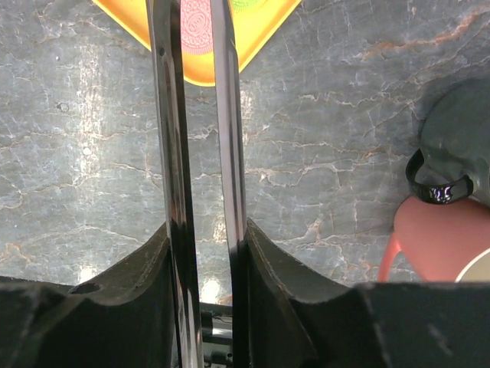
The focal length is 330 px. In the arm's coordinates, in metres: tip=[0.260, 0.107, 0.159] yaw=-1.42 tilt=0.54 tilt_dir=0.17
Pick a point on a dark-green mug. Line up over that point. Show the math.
Dark-green mug: at (479, 136)
Where the gripper would land: (212, 146)
Gap right in the image ≈ 0.178 m
Gap up in the image ≈ 0.024 m
Image right, in the arm's axes = (cos(yaw), sin(yaw)) = (cos(-1.42), sin(-1.42)) = (0.150, -0.989)
Image up, in the arm's axes = (-sin(yaw), cos(yaw)) = (0.989, 0.150)
Move = gap right × image right + gap up × image up = 0.178 × (0.150, -0.989) + 0.024 × (0.989, 0.150) = (0.050, -0.172) m
New position = tip + move = (0.260, 0.107) + (0.050, -0.172) = (0.310, -0.065) m
Distance to move = √(0.050² + (-0.172)²) = 0.179 m
Lined up to begin with (within 0.02 m)? 0.179 ≥ 0.02, so no
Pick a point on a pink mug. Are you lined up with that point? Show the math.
Pink mug: at (462, 244)
Where the gripper would land: (212, 146)
Gap right in the image ≈ 0.173 m
Gap up in the image ≈ -0.048 m
Image right, in the arm's axes = (cos(yaw), sin(yaw)) = (cos(-1.42), sin(-1.42)) = (0.150, -0.989)
Image up, in the arm's axes = (-sin(yaw), cos(yaw)) = (0.989, 0.150)
Move = gap right × image right + gap up × image up = 0.173 × (0.150, -0.989) + (-0.048) × (0.989, 0.150) = (-0.022, -0.178) m
New position = tip + move = (0.260, 0.107) + (-0.022, -0.178) = (0.238, -0.071) m
Distance to move = √((-0.022)² + (-0.178)²) = 0.179 m
Lined up (within 0.02 m)? 0.179 ≥ 0.02, so no
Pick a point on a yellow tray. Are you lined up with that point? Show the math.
Yellow tray: at (259, 21)
Where the gripper would land: (212, 146)
Gap right in the image ≈ 0.036 m
Gap up in the image ≈ 0.099 m
Image right, in the arm's axes = (cos(yaw), sin(yaw)) = (cos(-1.42), sin(-1.42)) = (0.150, -0.989)
Image up, in the arm's axes = (-sin(yaw), cos(yaw)) = (0.989, 0.150)
Move = gap right × image right + gap up × image up = 0.036 × (0.150, -0.989) + 0.099 × (0.989, 0.150) = (0.103, -0.021) m
New position = tip + move = (0.260, 0.107) + (0.103, -0.021) = (0.363, 0.086) m
Distance to move = √(0.103² + (-0.021)²) = 0.105 m
Lined up (within 0.02 m)? 0.105 ≥ 0.02, so no
